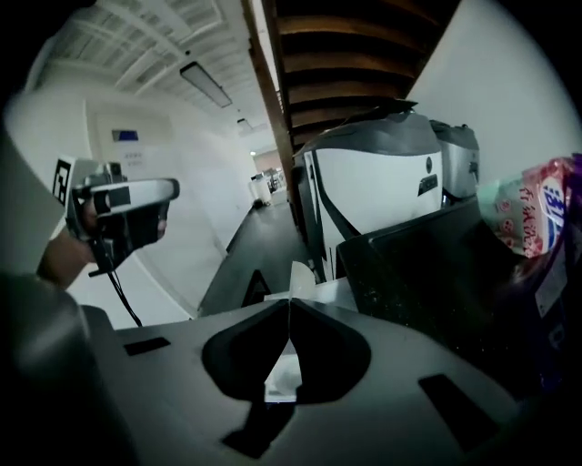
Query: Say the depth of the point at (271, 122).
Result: 115.4 cm
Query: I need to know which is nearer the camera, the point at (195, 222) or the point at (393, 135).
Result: the point at (393, 135)
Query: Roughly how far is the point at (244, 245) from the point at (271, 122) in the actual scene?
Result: 180.1 cm
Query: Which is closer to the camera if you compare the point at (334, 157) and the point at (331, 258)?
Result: the point at (334, 157)
